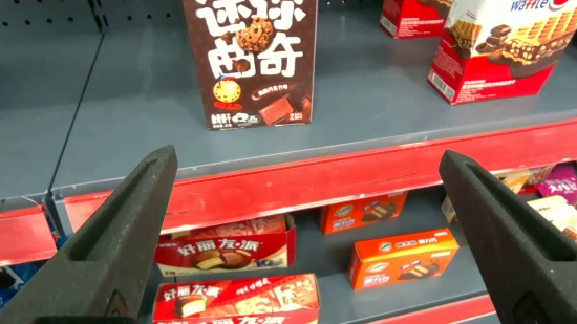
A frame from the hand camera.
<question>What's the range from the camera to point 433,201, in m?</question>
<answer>Maybe 0.758 metres.</answer>
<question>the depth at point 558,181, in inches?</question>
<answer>Looks like 28.8 inches.</answer>
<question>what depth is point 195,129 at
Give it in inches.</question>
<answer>11.7 inches or so.</answer>
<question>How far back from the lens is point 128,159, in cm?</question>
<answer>Around 27.0 centimetres.</answer>
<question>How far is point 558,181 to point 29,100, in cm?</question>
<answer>About 93.3 centimetres, straight-line.</answer>
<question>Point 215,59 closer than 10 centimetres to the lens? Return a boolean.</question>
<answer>False</answer>
